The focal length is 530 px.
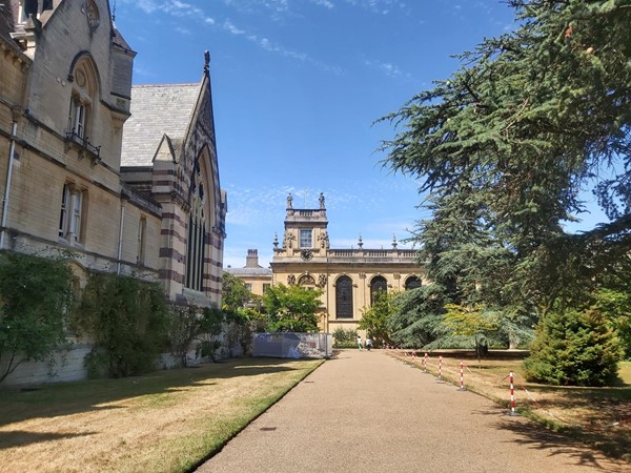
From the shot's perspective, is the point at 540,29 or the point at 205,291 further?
the point at 205,291

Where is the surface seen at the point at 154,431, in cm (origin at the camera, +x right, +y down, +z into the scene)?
(-269, 325, 880)

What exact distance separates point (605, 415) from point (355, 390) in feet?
23.0

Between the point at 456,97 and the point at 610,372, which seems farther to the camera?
the point at 610,372

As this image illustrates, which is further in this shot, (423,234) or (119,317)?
(423,234)

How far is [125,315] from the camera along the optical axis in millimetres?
20016

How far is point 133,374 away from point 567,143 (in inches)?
702

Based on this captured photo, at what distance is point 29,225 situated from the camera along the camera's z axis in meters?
16.3

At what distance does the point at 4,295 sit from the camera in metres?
14.1

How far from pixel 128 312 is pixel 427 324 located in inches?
948

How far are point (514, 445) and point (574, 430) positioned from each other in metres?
1.86

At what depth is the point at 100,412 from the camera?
422 inches

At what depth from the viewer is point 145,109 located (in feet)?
104

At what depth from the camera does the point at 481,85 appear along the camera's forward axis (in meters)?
9.33

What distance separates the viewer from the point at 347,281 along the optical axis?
68.5 meters

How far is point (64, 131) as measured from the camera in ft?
60.4

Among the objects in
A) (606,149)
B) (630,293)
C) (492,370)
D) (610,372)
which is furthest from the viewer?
(492,370)

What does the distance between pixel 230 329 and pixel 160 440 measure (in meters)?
28.9

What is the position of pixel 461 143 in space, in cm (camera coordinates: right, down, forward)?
(238, -152, 862)

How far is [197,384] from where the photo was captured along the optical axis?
17.0 meters

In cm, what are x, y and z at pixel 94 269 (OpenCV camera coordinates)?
(-815, 122, 1942)

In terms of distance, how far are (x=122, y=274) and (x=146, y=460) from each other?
1566cm

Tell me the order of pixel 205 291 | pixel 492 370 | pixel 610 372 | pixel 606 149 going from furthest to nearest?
pixel 205 291 → pixel 492 370 → pixel 610 372 → pixel 606 149
